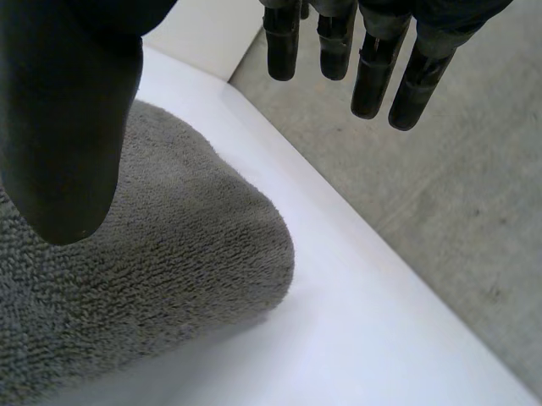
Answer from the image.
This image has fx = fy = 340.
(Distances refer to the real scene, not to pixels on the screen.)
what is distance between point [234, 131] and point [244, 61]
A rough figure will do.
About 14 in
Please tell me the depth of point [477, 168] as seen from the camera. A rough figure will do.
About 22 in
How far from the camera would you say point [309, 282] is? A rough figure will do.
About 15 in
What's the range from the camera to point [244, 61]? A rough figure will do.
About 35 in
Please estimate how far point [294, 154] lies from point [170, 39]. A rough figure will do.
About 15 in
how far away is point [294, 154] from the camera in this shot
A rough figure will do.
About 29 in
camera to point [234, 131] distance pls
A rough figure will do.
About 26 in
